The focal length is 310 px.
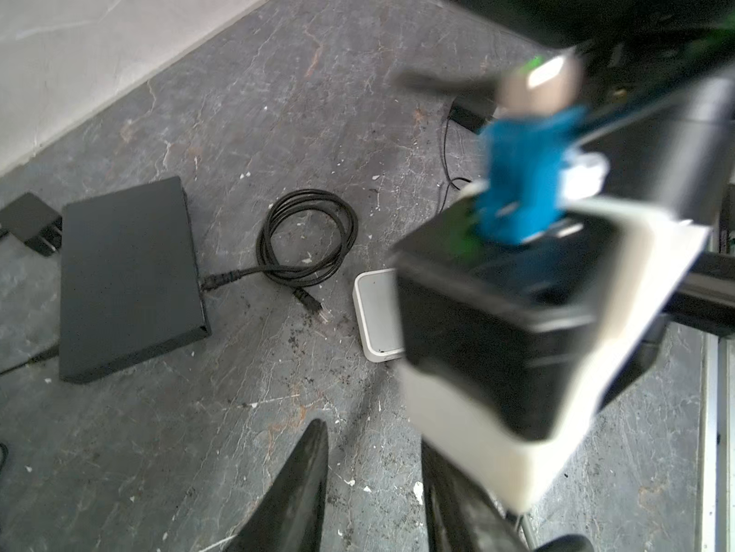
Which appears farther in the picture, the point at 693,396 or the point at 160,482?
the point at 693,396

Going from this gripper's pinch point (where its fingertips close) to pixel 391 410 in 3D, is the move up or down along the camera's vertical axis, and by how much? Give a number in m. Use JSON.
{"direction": "down", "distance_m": 0.055}

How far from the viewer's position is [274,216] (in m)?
0.32

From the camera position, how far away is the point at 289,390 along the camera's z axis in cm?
26.1

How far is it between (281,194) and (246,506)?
0.26 metres

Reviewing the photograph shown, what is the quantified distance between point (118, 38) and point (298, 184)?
12.32 inches

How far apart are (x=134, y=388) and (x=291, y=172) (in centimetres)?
24.2

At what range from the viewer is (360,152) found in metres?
0.37

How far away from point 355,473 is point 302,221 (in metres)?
0.22

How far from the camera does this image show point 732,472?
0.816 feet

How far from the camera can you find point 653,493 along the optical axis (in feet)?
0.79

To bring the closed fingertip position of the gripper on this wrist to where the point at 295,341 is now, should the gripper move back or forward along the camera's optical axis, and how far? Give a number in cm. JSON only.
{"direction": "forward", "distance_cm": 18.2}

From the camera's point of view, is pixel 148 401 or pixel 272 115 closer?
pixel 148 401

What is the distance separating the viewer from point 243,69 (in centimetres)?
43.1

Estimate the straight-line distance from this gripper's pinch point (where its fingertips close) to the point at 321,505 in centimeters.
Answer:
2.1

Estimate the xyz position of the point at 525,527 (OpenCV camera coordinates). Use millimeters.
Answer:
(114, 169, 228)

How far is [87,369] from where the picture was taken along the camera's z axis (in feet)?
0.79

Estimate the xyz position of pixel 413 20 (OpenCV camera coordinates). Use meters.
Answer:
(0.078, -0.408, 0.506)

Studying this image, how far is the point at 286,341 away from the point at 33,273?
0.24 meters

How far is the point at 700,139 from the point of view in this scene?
0.09 metres

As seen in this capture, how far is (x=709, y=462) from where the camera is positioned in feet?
0.82

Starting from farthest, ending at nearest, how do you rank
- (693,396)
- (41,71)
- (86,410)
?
1. (41,71)
2. (693,396)
3. (86,410)

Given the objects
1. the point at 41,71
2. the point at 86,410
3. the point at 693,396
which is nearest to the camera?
the point at 86,410

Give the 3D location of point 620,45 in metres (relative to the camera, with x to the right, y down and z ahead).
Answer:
(0.083, -0.070, 0.095)

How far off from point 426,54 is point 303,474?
0.55 metres

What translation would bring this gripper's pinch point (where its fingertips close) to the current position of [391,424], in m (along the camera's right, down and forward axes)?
(0.018, 0.064, 0.158)

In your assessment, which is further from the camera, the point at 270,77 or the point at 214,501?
the point at 270,77
